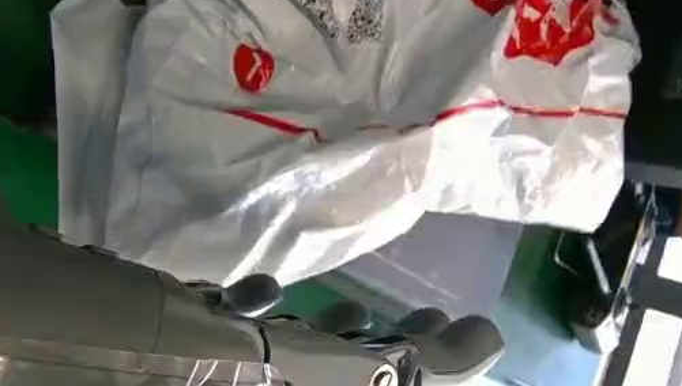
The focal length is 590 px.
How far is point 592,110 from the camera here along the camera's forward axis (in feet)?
0.945

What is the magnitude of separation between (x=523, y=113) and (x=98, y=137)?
6.57 inches

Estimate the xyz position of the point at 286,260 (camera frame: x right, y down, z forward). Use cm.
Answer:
(-1.8, 2.3, 20.4)

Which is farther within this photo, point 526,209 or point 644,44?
point 644,44

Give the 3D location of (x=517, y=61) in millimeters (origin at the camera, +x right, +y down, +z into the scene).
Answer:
(76, -56, 249)

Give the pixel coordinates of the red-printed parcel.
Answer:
(357, 64)

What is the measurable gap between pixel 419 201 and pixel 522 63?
3.29 inches

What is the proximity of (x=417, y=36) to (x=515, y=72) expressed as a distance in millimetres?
45

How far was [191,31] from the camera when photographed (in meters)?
0.185

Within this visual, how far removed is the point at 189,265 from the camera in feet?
0.634

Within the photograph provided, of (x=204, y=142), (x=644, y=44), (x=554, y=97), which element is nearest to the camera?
(x=204, y=142)

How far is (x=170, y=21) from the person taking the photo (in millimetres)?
184

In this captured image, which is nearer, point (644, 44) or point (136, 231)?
point (136, 231)

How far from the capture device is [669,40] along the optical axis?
380 mm

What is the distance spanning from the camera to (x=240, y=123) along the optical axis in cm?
18.5

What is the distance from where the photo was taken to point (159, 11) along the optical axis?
183mm

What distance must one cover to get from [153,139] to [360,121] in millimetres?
72

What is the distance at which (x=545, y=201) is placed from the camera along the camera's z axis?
11.47 inches
